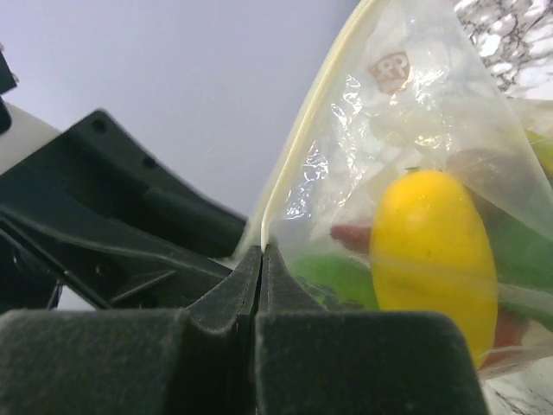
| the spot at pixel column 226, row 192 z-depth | 66 centimeters |
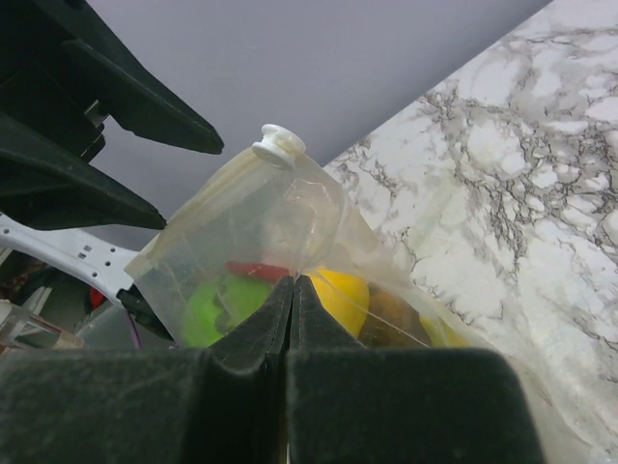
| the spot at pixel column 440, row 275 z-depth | 38 centimeters |
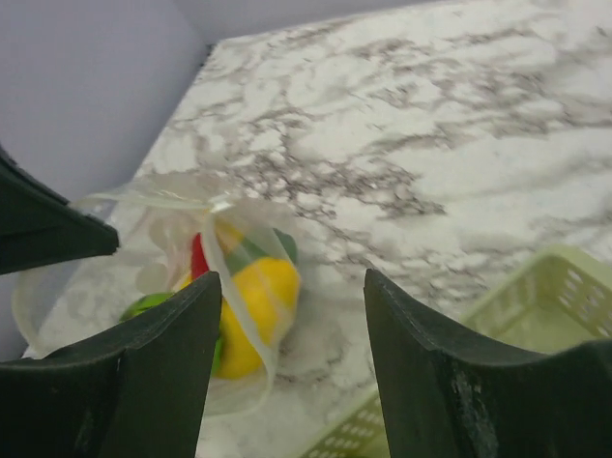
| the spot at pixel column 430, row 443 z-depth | 7 centimeters |
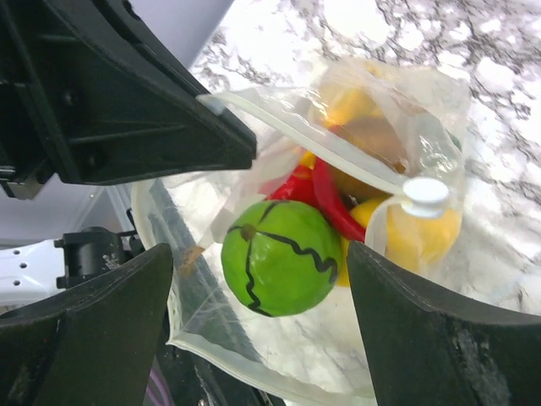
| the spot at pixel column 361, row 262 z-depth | 12 centimeters |
